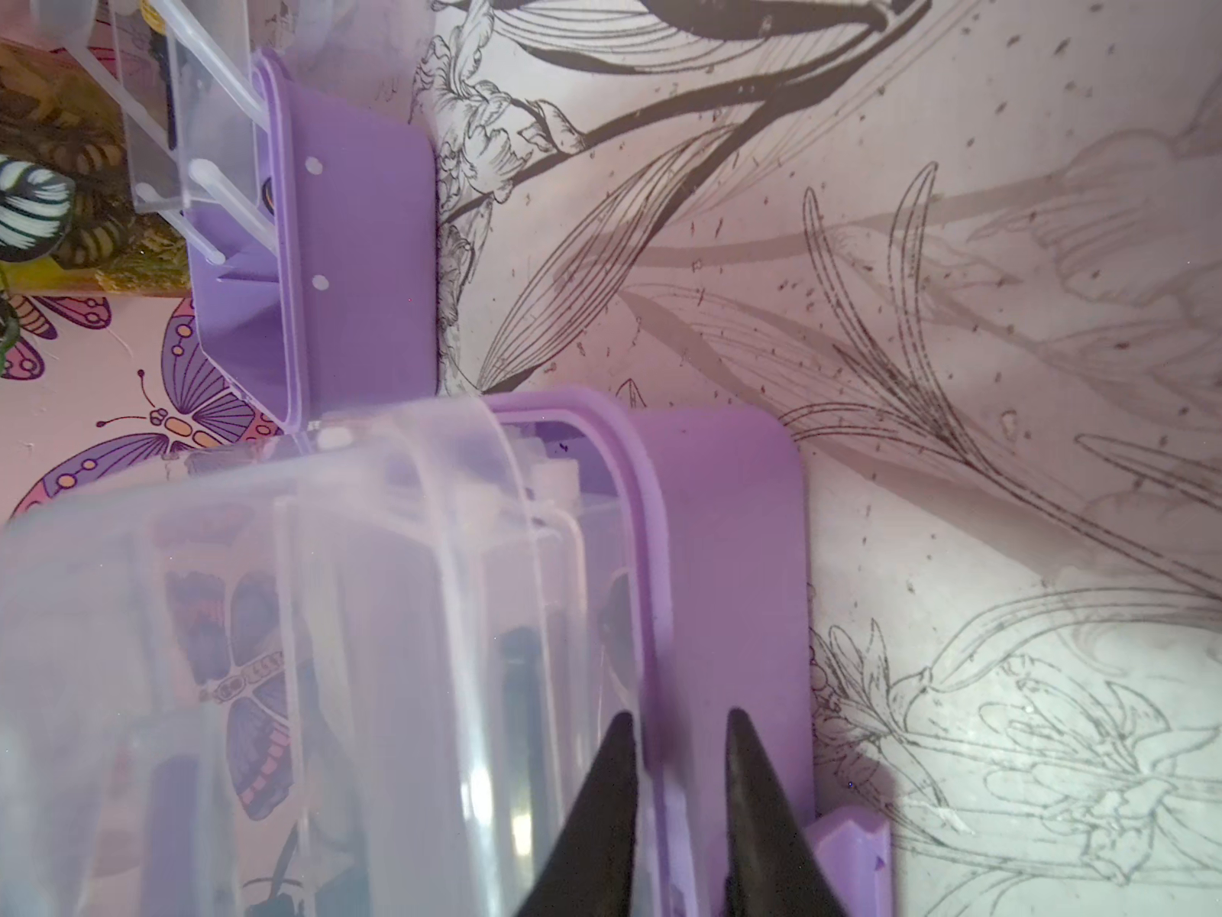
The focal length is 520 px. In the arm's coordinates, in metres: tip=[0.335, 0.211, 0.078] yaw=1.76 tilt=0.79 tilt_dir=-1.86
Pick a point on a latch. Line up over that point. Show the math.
Latch: pixel (847, 858)
Where the gripper would land: (679, 743)
Error right in the image: about 0.010 m
Error up in the image: about -0.055 m
Image right, in the arm's axes = (cos(yaw), sin(yaw)) = (cos(1.76), sin(1.76)) = (-0.188, 0.982)
Image up, in the arm's axes = (-sin(yaw), cos(yaw)) = (-0.982, -0.188)
Move = error right * image right + error up * image up = 0.010 * (-0.188, 0.982) + (-0.055) * (-0.982, -0.188) = (0.052, 0.020) m
New position = tip + move = (0.335, 0.211) + (0.052, 0.020) = (0.387, 0.231) m
Distance to move = sqrt(0.052^2 + 0.020^2) = 0.056 m
Lined up already (within 0.02 m)? 0.056 >= 0.02, so no
